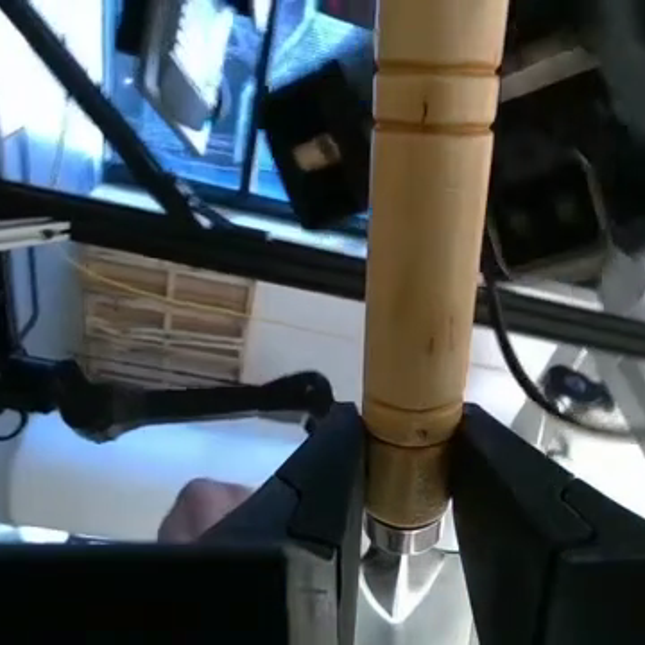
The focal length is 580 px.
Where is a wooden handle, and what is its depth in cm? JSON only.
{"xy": [438, 34], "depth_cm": 7.5}
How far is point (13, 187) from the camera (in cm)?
53.3
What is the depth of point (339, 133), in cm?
22.9
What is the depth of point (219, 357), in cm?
375.9
